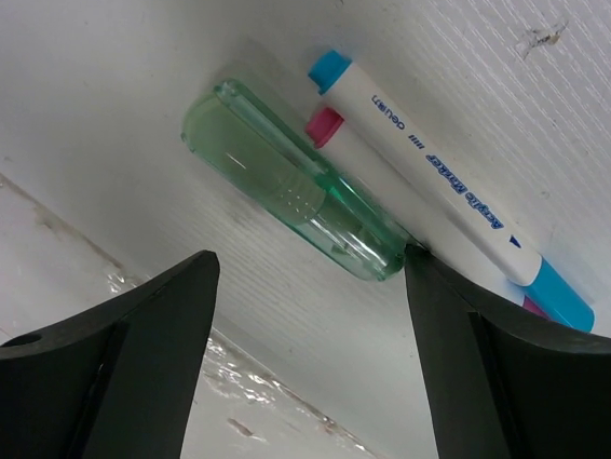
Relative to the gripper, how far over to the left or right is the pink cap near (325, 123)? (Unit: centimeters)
Right by 0.5 centimeters

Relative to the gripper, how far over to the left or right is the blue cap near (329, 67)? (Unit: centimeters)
Right by 0.6 centimeters

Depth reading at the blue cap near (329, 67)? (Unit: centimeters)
11.6 centimeters

